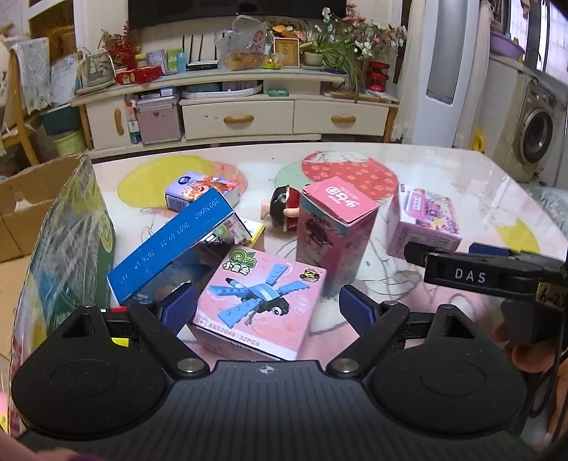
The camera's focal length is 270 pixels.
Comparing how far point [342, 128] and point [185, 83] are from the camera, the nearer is point [185, 83].
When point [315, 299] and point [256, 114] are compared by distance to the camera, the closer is point [315, 299].
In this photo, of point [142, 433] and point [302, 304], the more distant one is point [302, 304].
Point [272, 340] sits 5.3 inches from the camera.
